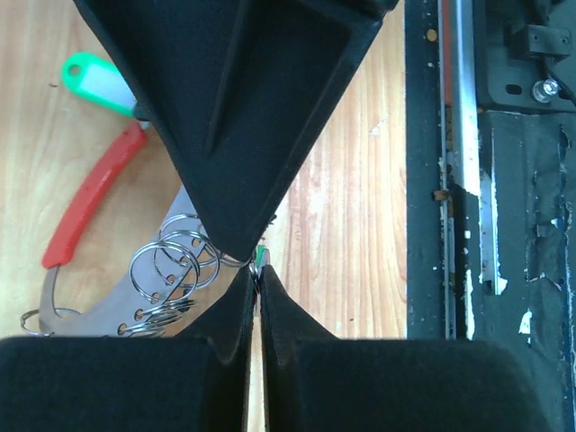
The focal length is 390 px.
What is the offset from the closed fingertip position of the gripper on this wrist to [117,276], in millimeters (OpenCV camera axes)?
(-74, 11, 40)

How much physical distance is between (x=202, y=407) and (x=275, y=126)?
0.07m

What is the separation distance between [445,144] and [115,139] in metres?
0.20

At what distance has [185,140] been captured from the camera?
10.2cm

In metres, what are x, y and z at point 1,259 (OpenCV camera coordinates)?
(-0.140, 0.021, 0.178)

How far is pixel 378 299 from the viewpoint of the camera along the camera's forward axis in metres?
0.22

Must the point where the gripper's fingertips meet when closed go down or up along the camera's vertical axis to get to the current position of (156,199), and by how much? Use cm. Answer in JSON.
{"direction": "up", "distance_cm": 2.9}

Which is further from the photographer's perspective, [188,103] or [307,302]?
[307,302]

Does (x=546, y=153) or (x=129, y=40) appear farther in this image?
(x=546, y=153)

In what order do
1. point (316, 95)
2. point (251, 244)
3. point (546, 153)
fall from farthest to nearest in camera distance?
1. point (546, 153)
2. point (251, 244)
3. point (316, 95)

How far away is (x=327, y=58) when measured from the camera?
3.14 inches

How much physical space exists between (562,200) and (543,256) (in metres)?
0.04

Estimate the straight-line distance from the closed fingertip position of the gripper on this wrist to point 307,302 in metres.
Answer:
0.07

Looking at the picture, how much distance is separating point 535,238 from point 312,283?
13.9cm

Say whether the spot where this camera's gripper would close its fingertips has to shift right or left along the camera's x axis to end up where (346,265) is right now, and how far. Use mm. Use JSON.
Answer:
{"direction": "right", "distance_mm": 43}

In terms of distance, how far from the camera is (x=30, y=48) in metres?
0.19

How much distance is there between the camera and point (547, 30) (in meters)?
0.25

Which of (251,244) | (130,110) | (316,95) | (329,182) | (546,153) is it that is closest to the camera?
(316,95)

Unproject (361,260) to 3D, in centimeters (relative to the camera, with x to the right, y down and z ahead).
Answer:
(4.0, 2.5, 21.7)

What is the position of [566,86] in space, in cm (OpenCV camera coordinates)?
(16.8, -7.8, 24.6)

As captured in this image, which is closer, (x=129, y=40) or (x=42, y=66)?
(x=129, y=40)

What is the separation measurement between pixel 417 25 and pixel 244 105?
221 mm

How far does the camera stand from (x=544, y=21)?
0.25m

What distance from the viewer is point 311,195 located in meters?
0.21

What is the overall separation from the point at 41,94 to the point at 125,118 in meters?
0.04

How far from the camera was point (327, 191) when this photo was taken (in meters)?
0.22

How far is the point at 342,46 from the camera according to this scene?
2.93 inches
